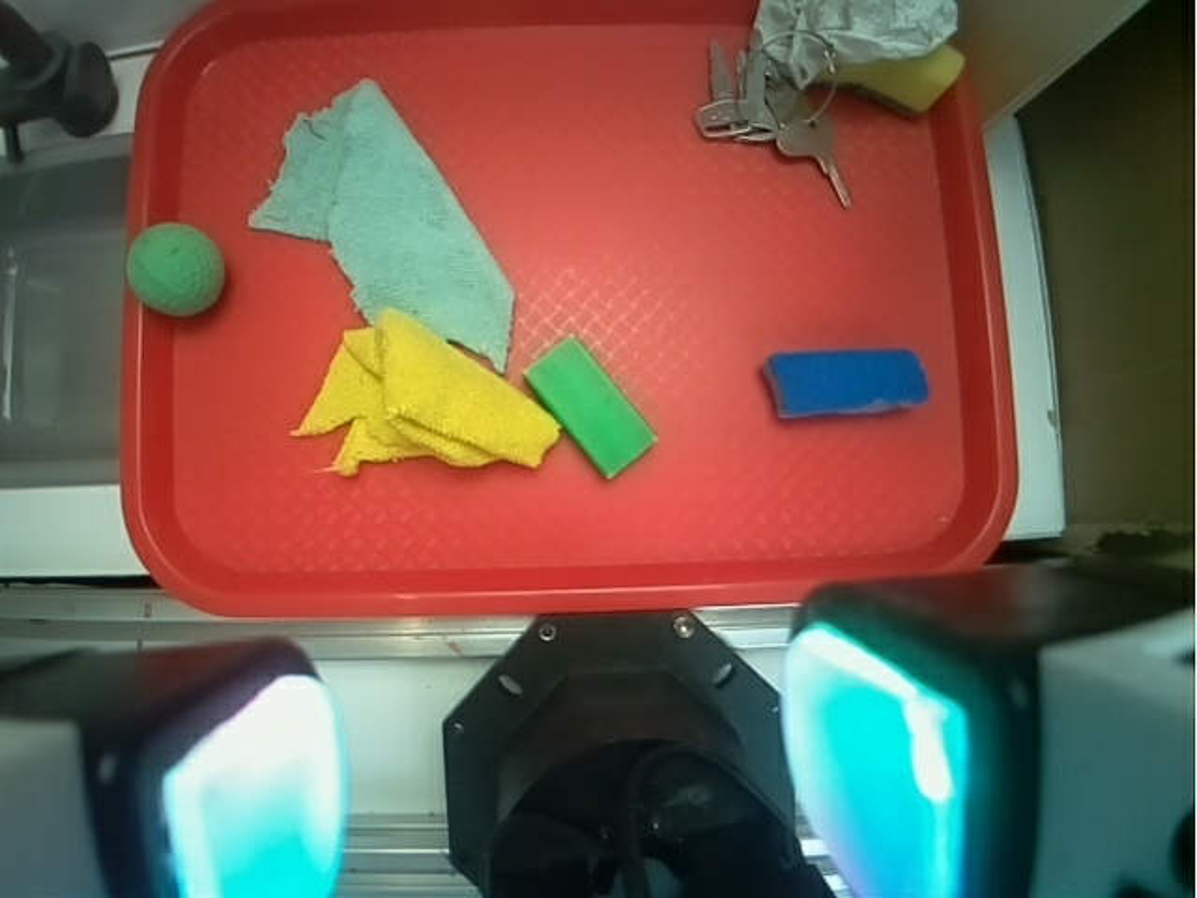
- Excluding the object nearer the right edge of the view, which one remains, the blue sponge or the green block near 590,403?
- The green block.
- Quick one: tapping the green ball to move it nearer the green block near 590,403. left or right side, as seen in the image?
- Left.
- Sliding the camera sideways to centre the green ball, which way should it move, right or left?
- Left.
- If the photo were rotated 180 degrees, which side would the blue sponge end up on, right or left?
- Left.
